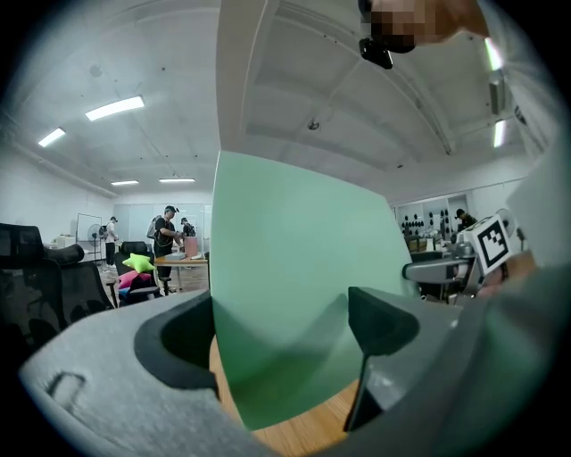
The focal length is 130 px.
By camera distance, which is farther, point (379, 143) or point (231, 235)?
point (379, 143)

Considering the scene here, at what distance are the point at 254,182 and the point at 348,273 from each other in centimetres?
10.8

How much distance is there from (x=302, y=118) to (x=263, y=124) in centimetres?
89.3

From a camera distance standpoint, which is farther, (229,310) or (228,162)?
(228,162)

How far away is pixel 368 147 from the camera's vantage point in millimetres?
3423

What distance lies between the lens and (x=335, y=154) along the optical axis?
3.975 m

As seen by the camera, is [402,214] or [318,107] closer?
[318,107]

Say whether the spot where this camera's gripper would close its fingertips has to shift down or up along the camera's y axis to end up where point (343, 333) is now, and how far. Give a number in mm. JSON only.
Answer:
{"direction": "down", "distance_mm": 29}

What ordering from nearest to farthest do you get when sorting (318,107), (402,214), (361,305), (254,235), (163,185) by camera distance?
(361,305)
(254,235)
(318,107)
(163,185)
(402,214)

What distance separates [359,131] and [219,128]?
11.214 feet

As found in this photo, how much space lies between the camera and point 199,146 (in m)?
3.229

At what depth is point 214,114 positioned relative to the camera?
7.571 feet

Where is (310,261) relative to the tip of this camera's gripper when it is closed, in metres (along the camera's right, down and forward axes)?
(0.010, -0.026, -0.013)

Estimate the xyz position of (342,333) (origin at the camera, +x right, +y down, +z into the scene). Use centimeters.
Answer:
(4.2, 8.2, 8.0)

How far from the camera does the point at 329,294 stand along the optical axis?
92 millimetres

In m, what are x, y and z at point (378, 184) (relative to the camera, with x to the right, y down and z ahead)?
(4.270, -1.844, 5.324)

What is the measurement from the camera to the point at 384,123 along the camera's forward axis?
2363 millimetres

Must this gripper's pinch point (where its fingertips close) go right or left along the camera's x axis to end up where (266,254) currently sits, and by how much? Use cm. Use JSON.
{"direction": "left", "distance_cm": 2.1}

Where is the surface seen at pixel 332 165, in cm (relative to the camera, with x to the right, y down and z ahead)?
(173.0, -218.7, 460.9)

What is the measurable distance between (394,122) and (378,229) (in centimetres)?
411.8

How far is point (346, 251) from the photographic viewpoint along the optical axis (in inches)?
4.38

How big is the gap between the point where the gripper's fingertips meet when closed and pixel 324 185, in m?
0.099

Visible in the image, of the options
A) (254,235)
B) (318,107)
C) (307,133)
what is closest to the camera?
(254,235)

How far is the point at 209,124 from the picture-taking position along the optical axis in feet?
8.350

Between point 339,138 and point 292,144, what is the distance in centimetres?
132.6

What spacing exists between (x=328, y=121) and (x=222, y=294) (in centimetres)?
363.4

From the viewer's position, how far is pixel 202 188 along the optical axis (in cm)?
473.7
